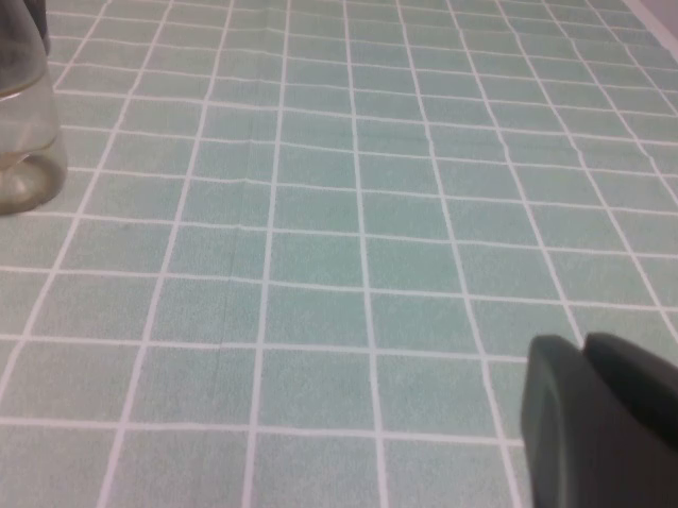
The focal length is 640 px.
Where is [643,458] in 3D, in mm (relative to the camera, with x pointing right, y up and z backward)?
(36, -24, -77)

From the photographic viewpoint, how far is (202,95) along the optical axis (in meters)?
0.44

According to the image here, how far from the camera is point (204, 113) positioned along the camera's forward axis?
425 mm

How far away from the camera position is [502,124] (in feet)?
1.49

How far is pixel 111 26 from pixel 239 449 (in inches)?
15.05

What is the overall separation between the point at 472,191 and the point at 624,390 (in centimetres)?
30.5

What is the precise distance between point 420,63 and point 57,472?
39.8cm

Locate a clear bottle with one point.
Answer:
[20,127]

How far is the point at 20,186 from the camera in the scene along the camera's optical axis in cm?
32.5

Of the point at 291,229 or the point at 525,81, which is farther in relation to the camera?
the point at 525,81

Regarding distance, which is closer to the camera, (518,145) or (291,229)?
(291,229)

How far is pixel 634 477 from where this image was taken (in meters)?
0.07

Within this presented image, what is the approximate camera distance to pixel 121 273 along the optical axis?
0.31 meters

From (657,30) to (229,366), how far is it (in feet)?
1.82

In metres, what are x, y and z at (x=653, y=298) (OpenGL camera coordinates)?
(0.164, -0.023, -0.340)

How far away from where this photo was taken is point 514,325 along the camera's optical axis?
0.31 m

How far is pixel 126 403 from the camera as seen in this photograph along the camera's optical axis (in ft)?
0.84

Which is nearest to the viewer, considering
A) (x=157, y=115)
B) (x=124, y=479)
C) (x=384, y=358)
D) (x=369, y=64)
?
(x=124, y=479)
